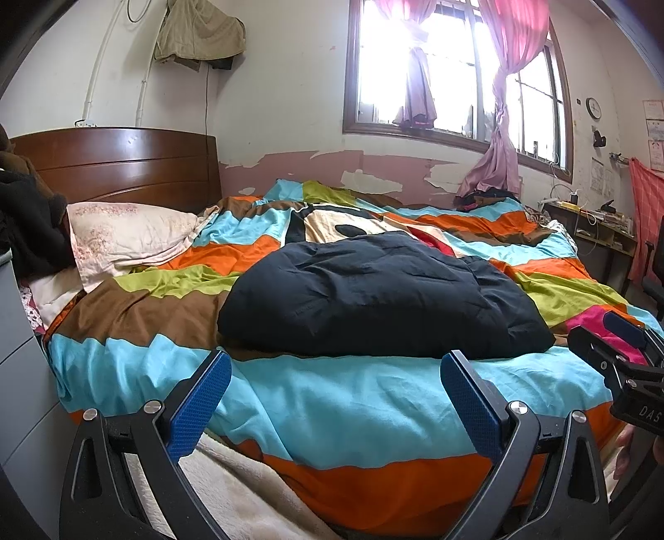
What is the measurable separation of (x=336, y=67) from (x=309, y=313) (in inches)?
65.57

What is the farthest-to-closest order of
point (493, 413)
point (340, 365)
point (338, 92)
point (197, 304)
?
1. point (338, 92)
2. point (197, 304)
3. point (340, 365)
4. point (493, 413)

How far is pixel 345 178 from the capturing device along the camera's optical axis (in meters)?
1.50

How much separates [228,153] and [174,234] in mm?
1124

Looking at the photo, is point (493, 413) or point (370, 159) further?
point (370, 159)

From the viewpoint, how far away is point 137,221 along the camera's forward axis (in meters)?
0.55

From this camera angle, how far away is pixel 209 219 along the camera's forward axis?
0.86 metres

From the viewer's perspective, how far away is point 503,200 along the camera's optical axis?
3.952ft

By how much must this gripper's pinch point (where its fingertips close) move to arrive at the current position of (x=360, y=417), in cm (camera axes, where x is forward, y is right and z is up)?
(9.2, 2.8, -10.1)

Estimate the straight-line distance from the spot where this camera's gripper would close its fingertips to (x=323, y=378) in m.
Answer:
0.15

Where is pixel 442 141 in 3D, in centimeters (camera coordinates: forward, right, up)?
(131.7, 68.9, 87.2)

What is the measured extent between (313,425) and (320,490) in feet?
0.24

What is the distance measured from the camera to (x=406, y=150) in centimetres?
137.9

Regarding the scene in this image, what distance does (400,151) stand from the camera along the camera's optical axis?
138.8cm

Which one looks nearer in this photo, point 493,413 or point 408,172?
point 493,413

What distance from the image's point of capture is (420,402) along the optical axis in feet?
0.75

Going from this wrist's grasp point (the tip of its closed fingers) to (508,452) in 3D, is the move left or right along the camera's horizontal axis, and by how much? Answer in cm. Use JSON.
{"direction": "right", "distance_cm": 4.8}

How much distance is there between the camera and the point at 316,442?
0.696ft

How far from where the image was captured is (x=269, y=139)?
1.45 m

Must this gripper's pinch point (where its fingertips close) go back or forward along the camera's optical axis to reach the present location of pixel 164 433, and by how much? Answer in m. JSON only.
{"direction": "back", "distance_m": 0.074}

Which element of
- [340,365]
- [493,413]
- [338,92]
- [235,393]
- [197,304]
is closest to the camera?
[493,413]

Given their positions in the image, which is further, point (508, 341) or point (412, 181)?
point (412, 181)

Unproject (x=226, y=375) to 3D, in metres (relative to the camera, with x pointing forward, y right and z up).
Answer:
(0.105, -0.049, -0.044)

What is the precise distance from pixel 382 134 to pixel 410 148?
0.19 m

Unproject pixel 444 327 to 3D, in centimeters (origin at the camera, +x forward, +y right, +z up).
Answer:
(30.0, 14.3, -6.1)

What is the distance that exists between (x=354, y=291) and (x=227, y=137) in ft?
5.59

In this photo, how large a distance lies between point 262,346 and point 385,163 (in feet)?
4.74
